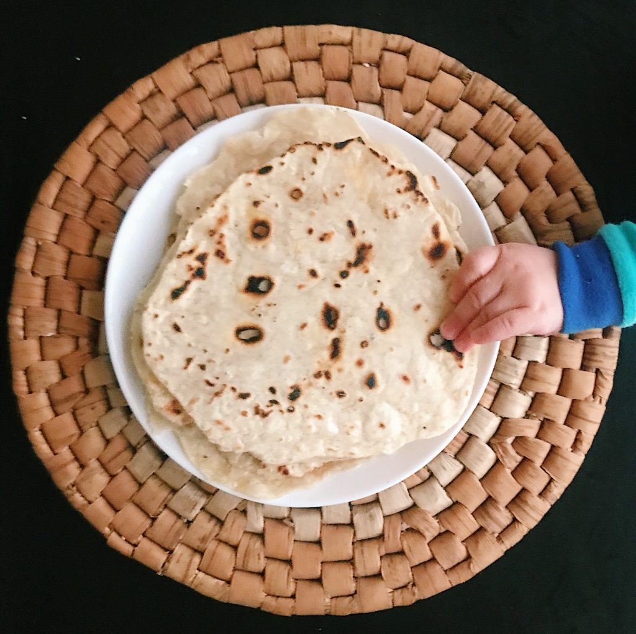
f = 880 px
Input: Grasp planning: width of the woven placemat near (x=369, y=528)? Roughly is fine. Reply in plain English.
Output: Side to side, the width of the woven placemat near (x=369, y=528) is about 39 cm.
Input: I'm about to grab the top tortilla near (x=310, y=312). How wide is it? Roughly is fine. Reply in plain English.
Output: The true width of the top tortilla near (x=310, y=312) is 19 cm.
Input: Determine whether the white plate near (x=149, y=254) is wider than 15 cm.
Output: Yes
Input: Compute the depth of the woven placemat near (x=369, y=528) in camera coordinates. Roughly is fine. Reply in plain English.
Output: Relative to the camera, the woven placemat near (x=369, y=528) sits at a depth of 59 cm.
